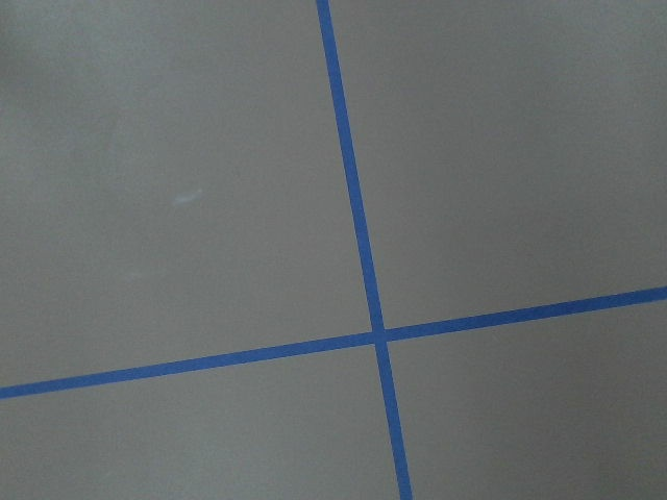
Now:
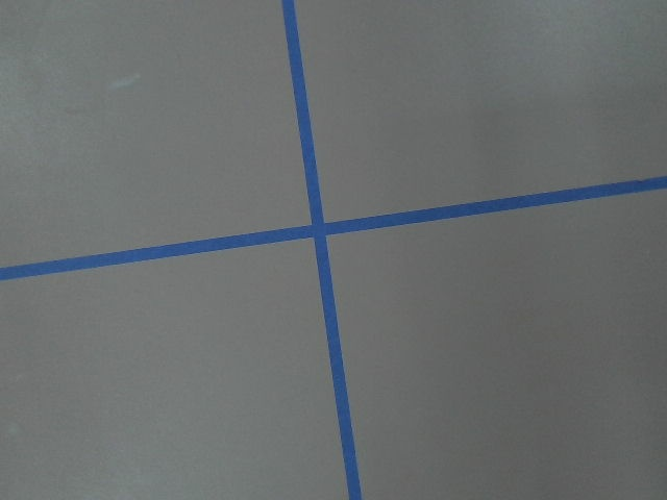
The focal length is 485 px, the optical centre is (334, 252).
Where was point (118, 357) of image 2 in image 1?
[192, 460]
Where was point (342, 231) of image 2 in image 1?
[402, 338]
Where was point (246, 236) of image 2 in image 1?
[308, 344]
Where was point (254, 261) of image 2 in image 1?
[317, 369]
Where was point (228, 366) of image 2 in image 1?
[295, 470]
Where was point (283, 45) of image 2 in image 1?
[338, 153]
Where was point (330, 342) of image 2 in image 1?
[394, 448]
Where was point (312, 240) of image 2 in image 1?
[372, 346]
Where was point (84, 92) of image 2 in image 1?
[152, 208]
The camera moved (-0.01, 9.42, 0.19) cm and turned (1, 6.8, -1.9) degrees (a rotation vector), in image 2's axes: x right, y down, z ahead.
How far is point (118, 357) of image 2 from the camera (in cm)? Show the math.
Match in image 1: (192, 460)
Lens distortion: small
Without the rotation = (192, 460) rotated by (-1, -6.8, 1.9) degrees = (118, 474)
Shift in y = 474 - 357 = 117 px
Pixels from centre = 474 - 252 = 222 px
Depth = (focal length * move down - pixels from centre * move ahead) / shift = (485 * 9.42 - 222 * 0.19) / 117 = (4568.7 - 42.18) / 117 = 4526.52 / 117 = 38.7 cm
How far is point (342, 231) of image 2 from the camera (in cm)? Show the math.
Match in image 1: (402, 338)
Lens distortion: small
Without the rotation = (402, 338) rotated by (-1, -6.8, 1.9) degrees = (341, 347)
Shift in y = 347 - 231 = 116 px
Pixels from centre = 347 - 252 = 95 px
Depth = (focal length * move down - pixels from centre * move ahead) / shift = (485 * 9.42 - 95 * 0.19) / 116 = (4568.7 - 18.05) / 116 = 4550.65 / 116 = 39.2 cm
